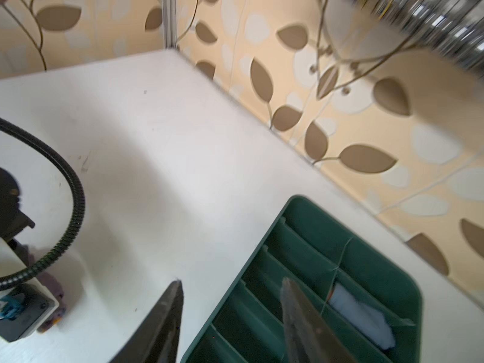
**Looking through the gripper camera, what's the vertical distance between the gripper's aim line and the pale grey-blue sock? (Unit: millimetres) Just the number. Count up as positive.**
-214

**how much left or right till im lined up with the green tray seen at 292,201
(Unit: millimetres) Just the number. Use signs: + is right.**
+112

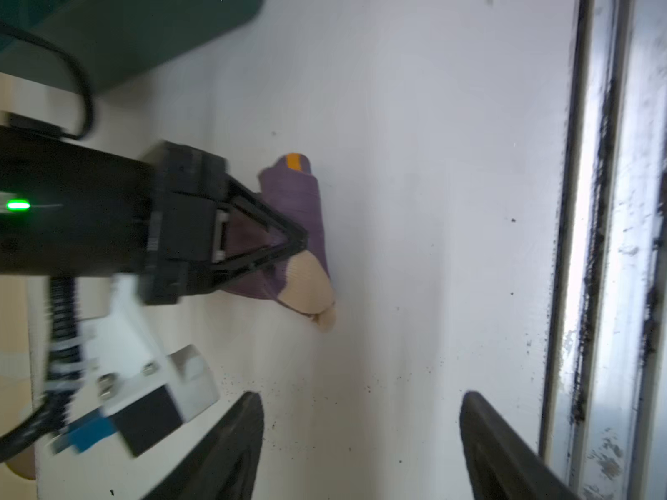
**Looking through the gripper camera, what's the vertical distance between the gripper's aim line and the roll seen at 299,203? (Unit: millimetres) Just the number. Use signs: + is up.**
+23

**how much left or right till im lined up with the roll seen at 299,203
(Unit: millimetres) Just the number. Use signs: + is right.**
-45

